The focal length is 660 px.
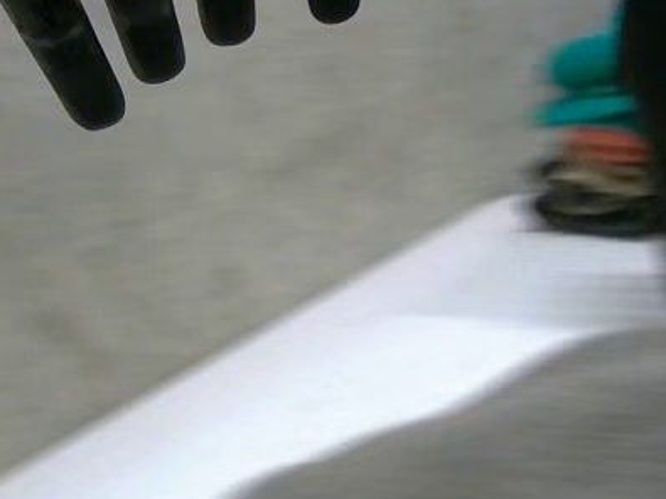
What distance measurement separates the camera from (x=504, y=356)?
43.4cm

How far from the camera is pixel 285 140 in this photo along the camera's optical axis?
2.571 ft

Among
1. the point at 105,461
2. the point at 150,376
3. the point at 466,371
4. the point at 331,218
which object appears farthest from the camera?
the point at 331,218

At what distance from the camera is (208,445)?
482 mm

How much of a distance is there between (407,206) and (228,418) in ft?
1.469

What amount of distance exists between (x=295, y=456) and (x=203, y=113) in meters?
0.437

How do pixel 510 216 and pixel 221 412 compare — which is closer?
pixel 221 412

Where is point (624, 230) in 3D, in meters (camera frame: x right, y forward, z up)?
(0.252, 0.565, 0.017)

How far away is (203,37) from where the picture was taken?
2.395ft

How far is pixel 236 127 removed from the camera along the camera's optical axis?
75.0cm

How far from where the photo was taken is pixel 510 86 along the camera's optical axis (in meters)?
1.006

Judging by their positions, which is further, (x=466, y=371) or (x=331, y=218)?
(x=331, y=218)

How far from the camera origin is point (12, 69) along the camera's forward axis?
2.050 feet

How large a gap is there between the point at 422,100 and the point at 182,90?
34.2cm

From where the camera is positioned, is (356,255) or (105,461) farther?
(356,255)

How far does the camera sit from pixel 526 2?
40.81 inches

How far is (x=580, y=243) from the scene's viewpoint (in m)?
0.598

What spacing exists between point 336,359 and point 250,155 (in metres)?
0.298

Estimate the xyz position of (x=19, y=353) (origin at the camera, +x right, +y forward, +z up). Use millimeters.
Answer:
(-290, 615, -96)

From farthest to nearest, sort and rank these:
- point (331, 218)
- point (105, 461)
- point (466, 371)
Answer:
point (331, 218)
point (105, 461)
point (466, 371)

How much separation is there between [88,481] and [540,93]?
86.0cm

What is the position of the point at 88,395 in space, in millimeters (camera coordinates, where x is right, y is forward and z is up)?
(-238, 647, -142)

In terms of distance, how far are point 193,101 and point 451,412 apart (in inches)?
18.68
